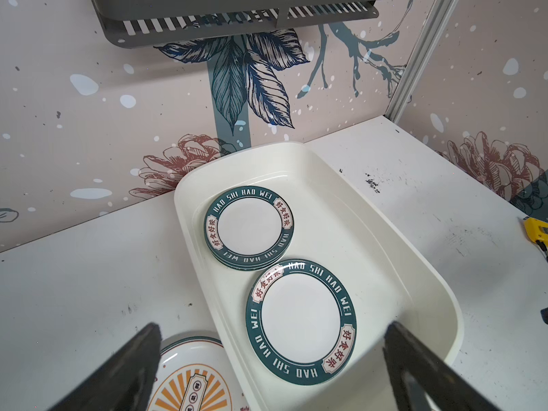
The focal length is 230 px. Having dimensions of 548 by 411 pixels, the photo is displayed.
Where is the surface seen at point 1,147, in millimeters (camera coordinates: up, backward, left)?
(83, -346, 417)

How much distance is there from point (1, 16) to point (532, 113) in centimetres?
98.5

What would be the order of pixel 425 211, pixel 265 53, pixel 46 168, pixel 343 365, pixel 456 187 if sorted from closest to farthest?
pixel 343 365, pixel 46 168, pixel 265 53, pixel 425 211, pixel 456 187

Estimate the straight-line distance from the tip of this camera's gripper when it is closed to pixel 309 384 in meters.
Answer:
0.299

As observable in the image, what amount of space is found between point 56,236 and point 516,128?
107.9 cm

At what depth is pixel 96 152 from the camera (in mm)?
424

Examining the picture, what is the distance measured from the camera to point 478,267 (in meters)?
0.482

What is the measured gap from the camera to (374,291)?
432mm

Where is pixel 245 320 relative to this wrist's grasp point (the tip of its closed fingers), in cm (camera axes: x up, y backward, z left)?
(-12.2, -27.3, 4.4)

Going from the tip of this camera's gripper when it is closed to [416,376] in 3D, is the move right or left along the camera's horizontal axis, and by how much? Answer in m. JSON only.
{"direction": "right", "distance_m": 0.047}

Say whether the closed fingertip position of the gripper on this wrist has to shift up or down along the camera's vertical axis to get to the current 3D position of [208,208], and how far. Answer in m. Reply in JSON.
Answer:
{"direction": "up", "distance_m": 0.043}

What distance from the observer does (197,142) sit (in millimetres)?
524

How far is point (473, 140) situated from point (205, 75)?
2.473 feet

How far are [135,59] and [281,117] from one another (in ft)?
1.135

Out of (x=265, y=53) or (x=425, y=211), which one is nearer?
(x=265, y=53)

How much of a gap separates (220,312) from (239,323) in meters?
0.075

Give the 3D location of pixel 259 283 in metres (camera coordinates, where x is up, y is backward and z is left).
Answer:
(-0.129, -0.412, 0.027)

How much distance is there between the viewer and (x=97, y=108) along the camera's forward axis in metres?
0.381

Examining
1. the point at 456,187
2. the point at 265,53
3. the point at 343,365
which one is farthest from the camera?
the point at 456,187

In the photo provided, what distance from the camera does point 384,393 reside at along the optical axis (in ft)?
1.048

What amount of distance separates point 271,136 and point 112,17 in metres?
0.449

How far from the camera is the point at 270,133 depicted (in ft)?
2.053

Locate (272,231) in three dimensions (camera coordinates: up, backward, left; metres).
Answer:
(-0.049, -0.473, 0.003)

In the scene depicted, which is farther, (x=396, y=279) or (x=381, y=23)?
(x=381, y=23)

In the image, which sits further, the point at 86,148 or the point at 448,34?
the point at 448,34

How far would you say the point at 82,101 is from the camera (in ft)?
1.199

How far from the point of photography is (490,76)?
0.590 metres
